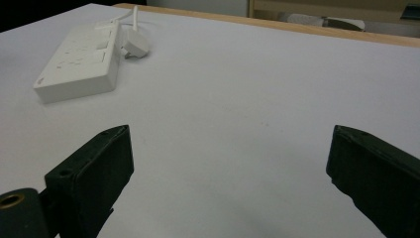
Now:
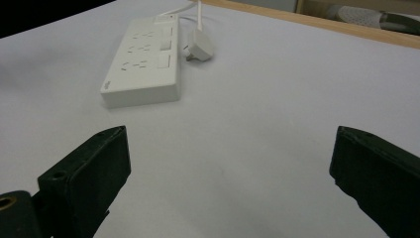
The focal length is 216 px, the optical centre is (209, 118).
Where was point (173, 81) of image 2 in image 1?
[105, 73]
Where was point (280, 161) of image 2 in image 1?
[197, 126]
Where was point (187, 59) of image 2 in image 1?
[125, 57]
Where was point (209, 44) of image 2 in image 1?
[144, 41]
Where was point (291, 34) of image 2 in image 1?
[222, 30]
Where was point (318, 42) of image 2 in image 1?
[243, 35]
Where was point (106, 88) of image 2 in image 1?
[39, 84]
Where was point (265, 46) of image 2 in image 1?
[198, 41]
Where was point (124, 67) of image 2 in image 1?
[59, 66]
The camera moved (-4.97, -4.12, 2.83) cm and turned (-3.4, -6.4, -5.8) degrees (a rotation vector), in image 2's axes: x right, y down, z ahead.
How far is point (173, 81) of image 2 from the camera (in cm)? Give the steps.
Match in image 1: (105, 73)
Lens distortion: small
With the camera's turn undone = (105, 73) rotated by (3.4, 6.4, 5.8) degrees = (137, 53)
Disparity in x = 137 - 173 = -36 px
Pixels from centre = 137 - 209 = -72 px
Depth = (focal length * move right - pixels from centre * move ahead) / disparity = (216 * (-4.97) - (-72) * 2.83) / (-36) = (-1073.52 - (-203.76)) / (-36) = -869.76 / (-36) = 24.2 cm
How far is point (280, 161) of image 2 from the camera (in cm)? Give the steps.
Match in image 1: (197, 126)
Lens distortion: small
With the camera's turn undone = (197, 126) rotated by (3.4, 6.4, 5.8) degrees = (221, 113)
Disparity in x = 221 - 280 = -59 px
Pixels from centre = 221 - 209 = 12 px
Depth = (focal length * move right - pixels from centre * move ahead) / disparity = (216 * (-4.97) - 12 * 2.83) / (-59) = (-1073.52 - 33.96) / (-59) = -1107.48 / (-59) = 18.8 cm
